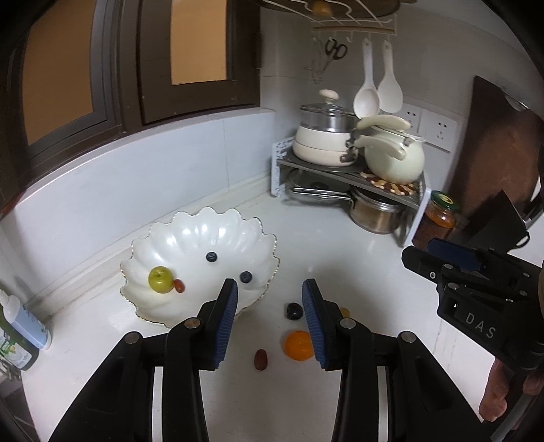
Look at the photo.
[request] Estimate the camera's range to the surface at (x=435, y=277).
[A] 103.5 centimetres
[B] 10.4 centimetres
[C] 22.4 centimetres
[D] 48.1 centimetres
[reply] B
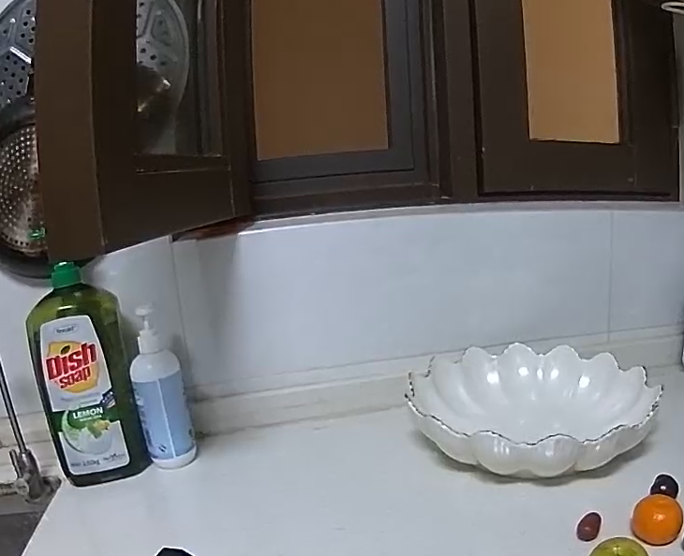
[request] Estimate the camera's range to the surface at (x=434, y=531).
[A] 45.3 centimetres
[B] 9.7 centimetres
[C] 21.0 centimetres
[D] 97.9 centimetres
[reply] A
